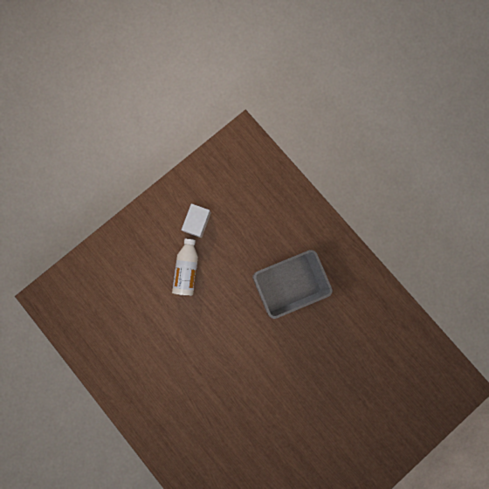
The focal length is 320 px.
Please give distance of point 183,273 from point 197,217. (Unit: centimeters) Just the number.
16
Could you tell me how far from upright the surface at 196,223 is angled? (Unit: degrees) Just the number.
90
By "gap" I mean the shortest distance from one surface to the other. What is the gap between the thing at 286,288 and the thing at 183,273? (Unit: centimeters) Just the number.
16
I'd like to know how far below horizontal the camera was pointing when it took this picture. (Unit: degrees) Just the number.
84
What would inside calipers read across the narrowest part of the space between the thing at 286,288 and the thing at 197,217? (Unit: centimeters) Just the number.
18
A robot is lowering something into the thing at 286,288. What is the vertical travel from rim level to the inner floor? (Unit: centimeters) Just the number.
11
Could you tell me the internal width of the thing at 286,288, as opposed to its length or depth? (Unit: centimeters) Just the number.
11
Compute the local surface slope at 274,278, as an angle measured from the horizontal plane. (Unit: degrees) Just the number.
0
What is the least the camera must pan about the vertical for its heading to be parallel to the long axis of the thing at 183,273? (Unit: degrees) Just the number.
5
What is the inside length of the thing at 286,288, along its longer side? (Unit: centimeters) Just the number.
16
